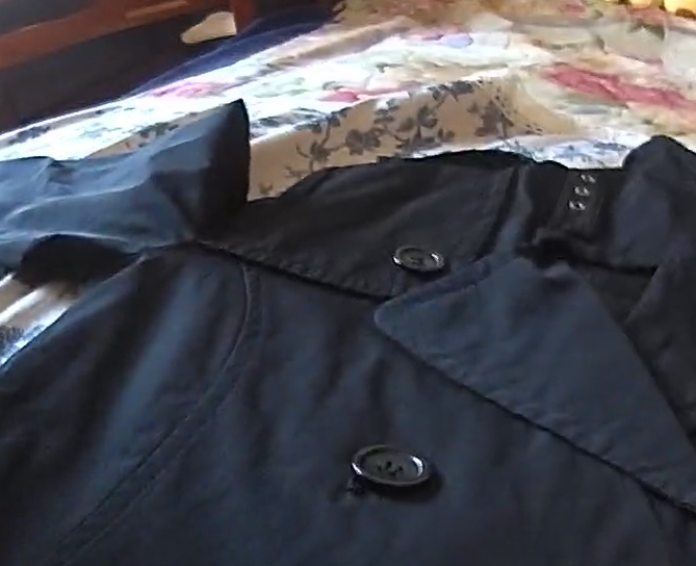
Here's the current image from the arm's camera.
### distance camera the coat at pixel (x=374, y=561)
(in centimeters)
Roughly 15.3 centimeters from the viewpoint.

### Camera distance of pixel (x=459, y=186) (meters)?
It's roughly 0.374 meters from the lens.

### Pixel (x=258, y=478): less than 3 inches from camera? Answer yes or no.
No.

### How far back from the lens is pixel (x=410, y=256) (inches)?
Roughly 12.2 inches from the viewpoint.

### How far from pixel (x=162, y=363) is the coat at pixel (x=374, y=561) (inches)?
Estimated: 4.5 inches.

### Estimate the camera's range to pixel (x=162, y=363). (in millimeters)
Roughly 226 millimeters from the viewpoint.

